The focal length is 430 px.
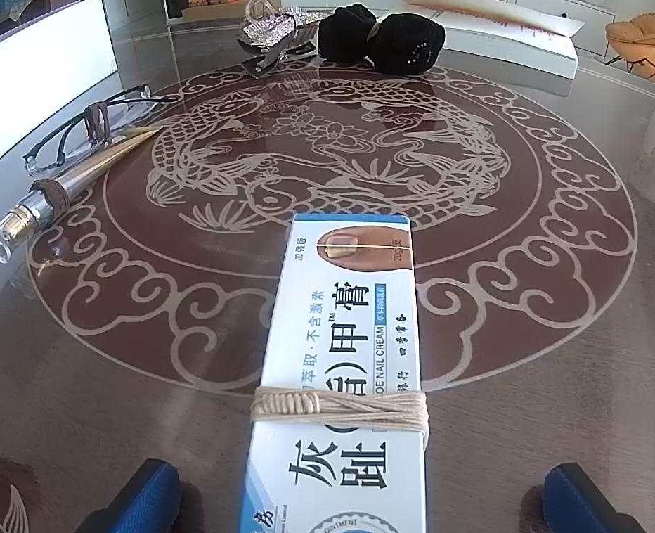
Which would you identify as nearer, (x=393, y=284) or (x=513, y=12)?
(x=393, y=284)

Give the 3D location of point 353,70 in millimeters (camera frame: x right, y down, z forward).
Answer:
(19, -166, 339)

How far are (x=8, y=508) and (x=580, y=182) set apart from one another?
1.004 feet

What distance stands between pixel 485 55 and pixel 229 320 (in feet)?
1.239

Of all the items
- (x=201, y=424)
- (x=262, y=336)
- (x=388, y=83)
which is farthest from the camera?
(x=388, y=83)

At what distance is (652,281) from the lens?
15.8 centimetres

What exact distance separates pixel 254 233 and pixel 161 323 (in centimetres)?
5.7

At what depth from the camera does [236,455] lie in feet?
0.382

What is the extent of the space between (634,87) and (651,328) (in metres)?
0.393

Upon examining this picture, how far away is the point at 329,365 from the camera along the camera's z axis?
0.110m

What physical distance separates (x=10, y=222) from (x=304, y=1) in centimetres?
303.1

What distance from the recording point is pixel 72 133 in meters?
0.309

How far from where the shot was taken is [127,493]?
85 millimetres

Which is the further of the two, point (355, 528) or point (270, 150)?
point (270, 150)

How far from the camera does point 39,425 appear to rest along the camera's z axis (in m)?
0.125

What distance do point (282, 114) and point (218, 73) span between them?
134 millimetres

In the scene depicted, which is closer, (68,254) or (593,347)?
(593,347)

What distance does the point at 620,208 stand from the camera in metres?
0.197

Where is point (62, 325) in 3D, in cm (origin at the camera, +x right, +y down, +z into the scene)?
(-11.3, 2.0, 15.8)

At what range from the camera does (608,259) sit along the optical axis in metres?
0.168

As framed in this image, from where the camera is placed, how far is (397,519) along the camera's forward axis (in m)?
0.079

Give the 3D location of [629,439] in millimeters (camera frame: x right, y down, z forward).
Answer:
(99, 53, 108)

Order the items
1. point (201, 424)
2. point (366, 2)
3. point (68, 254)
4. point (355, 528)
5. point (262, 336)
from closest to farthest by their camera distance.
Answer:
1. point (355, 528)
2. point (201, 424)
3. point (262, 336)
4. point (68, 254)
5. point (366, 2)
